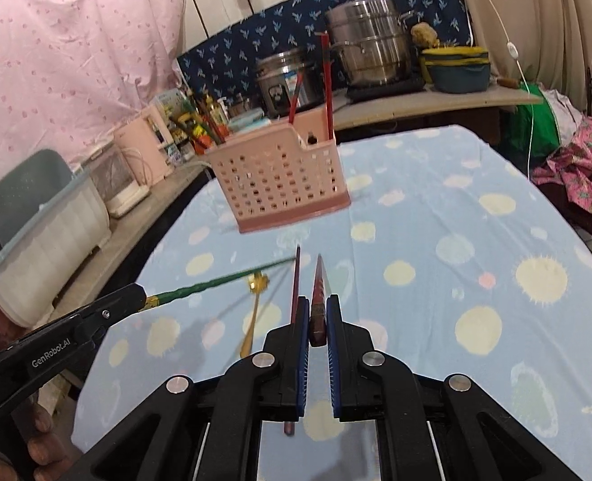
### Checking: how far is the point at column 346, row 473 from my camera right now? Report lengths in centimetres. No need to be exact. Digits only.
15

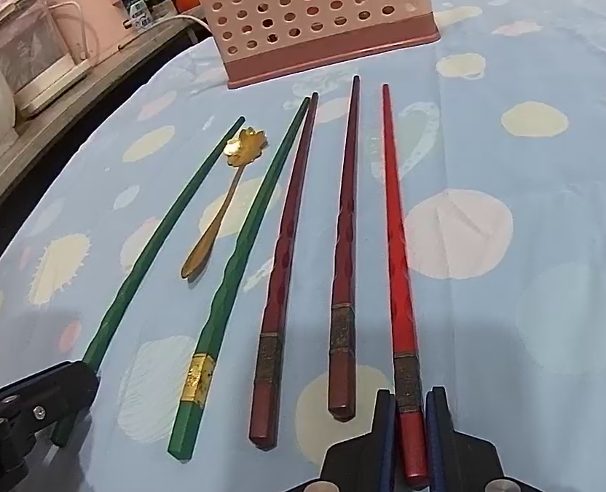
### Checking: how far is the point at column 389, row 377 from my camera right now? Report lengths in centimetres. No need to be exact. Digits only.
13

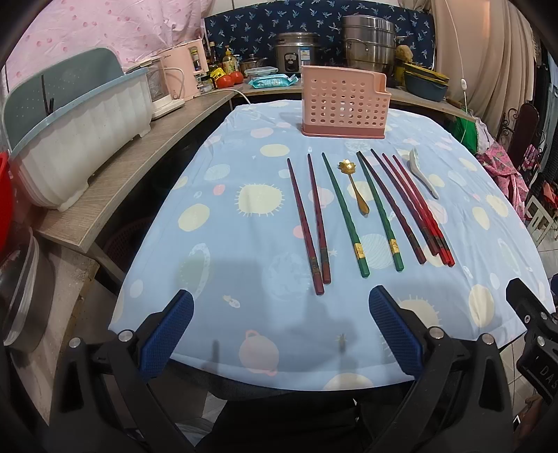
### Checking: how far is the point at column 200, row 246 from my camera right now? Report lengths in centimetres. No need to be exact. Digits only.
24

